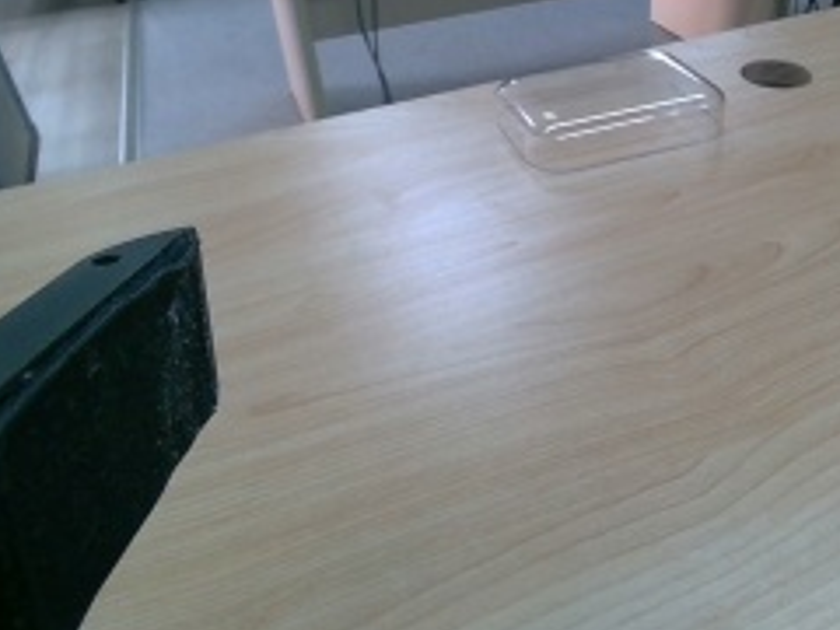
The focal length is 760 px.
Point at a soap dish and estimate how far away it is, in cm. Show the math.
Position in the image: (617, 110)
Opposite edges: (504, 133), (713, 87)
Size in pixels = √((713 − 504)² + (133 − 87)²) = 214 px
True size ≈ 13.5 cm
Distance from the camera = focal length × true size ÷ size in pixels = 760 × 13.5 ÷ 214 = 47.9 cm
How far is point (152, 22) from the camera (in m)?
2.70
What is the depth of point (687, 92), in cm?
47.8
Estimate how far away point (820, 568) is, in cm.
23.8
